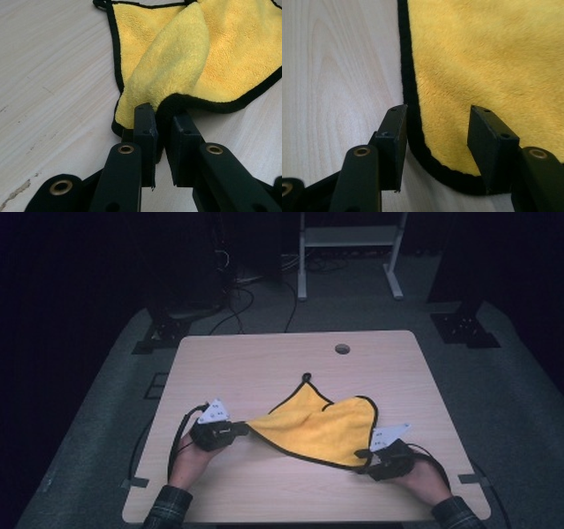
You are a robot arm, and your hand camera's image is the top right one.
(1) distance from camera to the cloth at pixel (505, 57), in metres? Number only.
Solution: 0.144
(2) i need the depth for the surface at (531, 125)
I need it in metres. Number only.
Solution: 0.121
(3) Distance of the surface at (420, 80) from the lens, in metres? Number only.
Solution: 0.134
(4) camera to the surface at (499, 198) distance pls
I need it in metres. Number only.
Solution: 0.102
(5) Given the surface at (395, 89) and the surface at (390, 156), return the one farther from the camera.
Solution: surface at (395, 89)
(6) What's farther from the viewpoint: the surface at (347, 137) or the surface at (412, 39)?
Solution: surface at (412, 39)
(7) Please give distance of the surface at (412, 39) from the cloth at pixel (505, 57). I need it in metres. Number only.
Solution: 0.072
